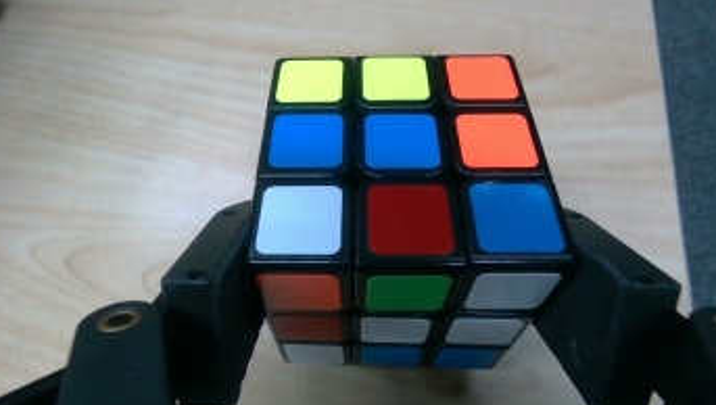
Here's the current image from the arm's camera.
* **lens-to-spot at (395, 245) distance:** 70 millimetres.
* **estimated depth of the cube located at (408, 207):** 73 millimetres.
* **farther object (the spot at (184, 63) | the spot at (608, 353)):** The spot at (184, 63).
